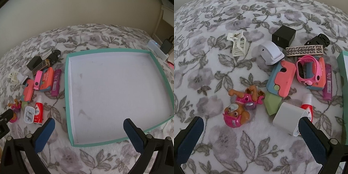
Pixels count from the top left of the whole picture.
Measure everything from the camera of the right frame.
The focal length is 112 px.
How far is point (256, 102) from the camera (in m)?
0.186
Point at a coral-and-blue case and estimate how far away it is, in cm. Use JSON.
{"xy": [280, 78], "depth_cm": 19.2}
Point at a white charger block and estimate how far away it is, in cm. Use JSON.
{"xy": [288, 118], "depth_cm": 15.3}
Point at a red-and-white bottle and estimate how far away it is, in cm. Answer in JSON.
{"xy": [307, 106], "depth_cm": 16.7}
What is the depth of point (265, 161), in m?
0.158
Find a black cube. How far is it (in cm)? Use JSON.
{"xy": [283, 35], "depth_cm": 21.7}
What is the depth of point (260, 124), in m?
0.186
